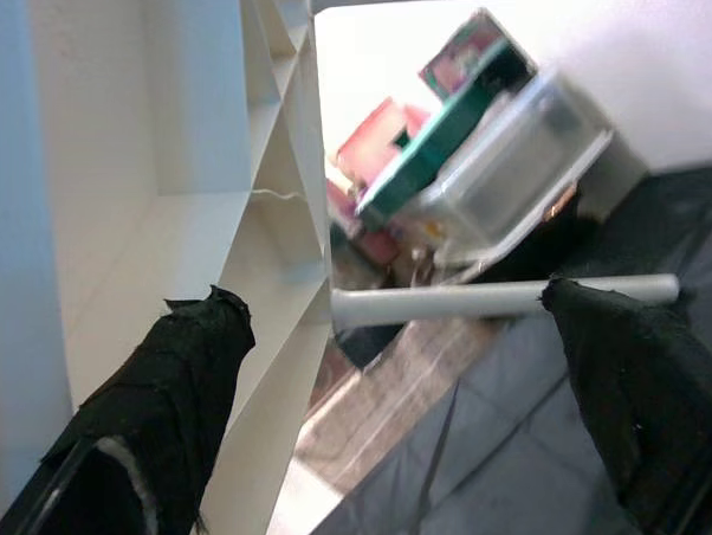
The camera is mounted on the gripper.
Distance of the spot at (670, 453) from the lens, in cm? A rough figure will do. 7
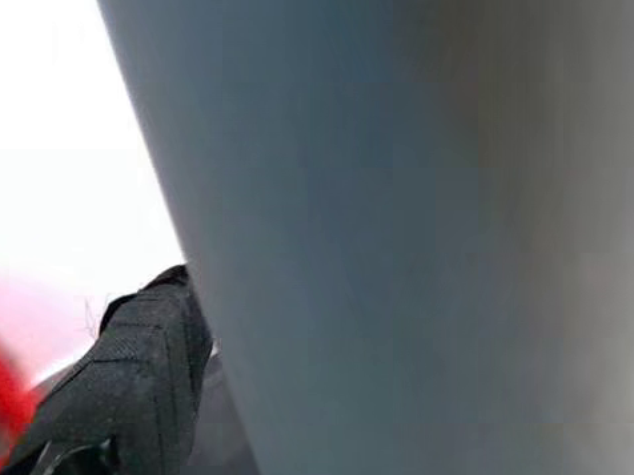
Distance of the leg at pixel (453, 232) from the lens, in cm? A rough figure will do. 5
